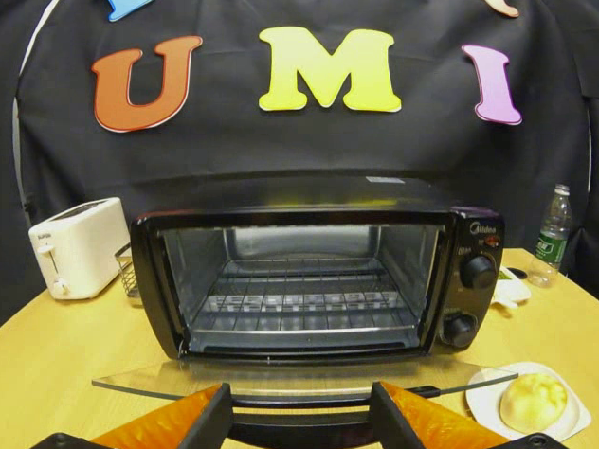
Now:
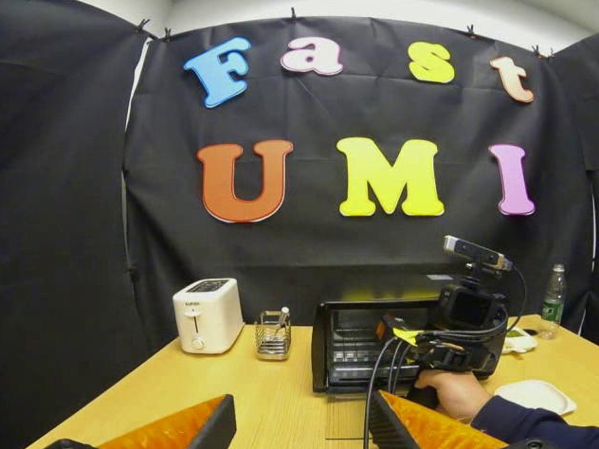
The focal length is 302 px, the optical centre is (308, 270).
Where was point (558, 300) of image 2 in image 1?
[559, 235]
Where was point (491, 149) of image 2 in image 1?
[465, 48]
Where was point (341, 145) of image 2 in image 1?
[265, 34]
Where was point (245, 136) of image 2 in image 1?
[147, 40]
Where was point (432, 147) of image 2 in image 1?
[387, 38]
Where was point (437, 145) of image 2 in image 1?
[393, 37]
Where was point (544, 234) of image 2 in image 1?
[531, 153]
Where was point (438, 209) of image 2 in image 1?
[393, 105]
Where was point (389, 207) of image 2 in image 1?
[325, 100]
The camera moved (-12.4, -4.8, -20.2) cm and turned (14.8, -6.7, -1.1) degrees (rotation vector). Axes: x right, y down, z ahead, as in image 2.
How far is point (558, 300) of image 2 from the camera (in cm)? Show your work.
In image 1: (559, 235)
Lens distortion: too large to triangulate
Depth ≈ 52.3 cm
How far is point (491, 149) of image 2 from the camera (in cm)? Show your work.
In image 1: (465, 48)
Lens distortion: too large to triangulate
Depth ≈ 78.3 cm
